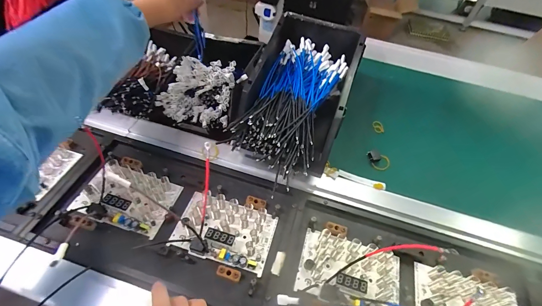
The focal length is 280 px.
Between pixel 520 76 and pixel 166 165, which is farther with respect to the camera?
pixel 520 76

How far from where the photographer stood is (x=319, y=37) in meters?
0.518

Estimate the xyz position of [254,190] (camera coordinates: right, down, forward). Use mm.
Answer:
(-27, 61, 458)

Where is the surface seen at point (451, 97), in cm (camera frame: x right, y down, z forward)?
(38.7, -11.9, 59.7)

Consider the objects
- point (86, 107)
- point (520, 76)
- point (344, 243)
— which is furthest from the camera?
point (520, 76)

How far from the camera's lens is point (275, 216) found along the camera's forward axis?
0.425m

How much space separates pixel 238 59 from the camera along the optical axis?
2.099 feet

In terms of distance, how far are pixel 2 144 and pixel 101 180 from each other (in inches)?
7.81

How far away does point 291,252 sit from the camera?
0.387 meters

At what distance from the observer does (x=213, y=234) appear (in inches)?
15.00

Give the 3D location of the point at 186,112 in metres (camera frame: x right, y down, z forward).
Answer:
(-0.165, -0.079, 0.541)

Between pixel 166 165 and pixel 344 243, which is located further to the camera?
pixel 166 165

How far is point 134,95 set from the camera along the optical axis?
0.501 m

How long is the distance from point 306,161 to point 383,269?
0.184 meters

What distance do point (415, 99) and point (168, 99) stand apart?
1.708 ft

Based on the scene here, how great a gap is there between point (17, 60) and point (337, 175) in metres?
0.434

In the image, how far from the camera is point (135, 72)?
2.040 ft

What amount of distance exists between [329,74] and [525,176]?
524mm

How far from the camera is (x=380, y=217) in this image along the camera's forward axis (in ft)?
1.448

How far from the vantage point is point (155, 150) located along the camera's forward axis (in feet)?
1.579

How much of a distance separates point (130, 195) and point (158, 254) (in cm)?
10.7

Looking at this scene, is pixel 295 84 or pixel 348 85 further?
pixel 295 84

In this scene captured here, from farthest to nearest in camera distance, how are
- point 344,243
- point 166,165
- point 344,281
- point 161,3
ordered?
point 161,3 → point 166,165 → point 344,243 → point 344,281
